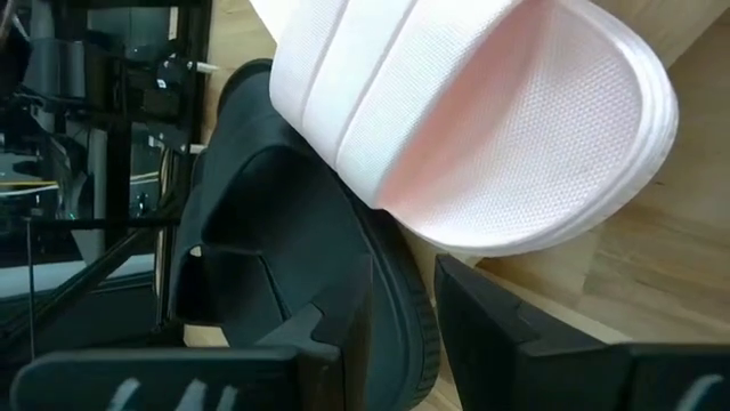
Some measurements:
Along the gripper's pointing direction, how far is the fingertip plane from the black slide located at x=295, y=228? 3.6 in
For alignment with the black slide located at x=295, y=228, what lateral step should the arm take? left by 2.1 in
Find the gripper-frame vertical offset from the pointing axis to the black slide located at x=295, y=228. down by 1.1 in
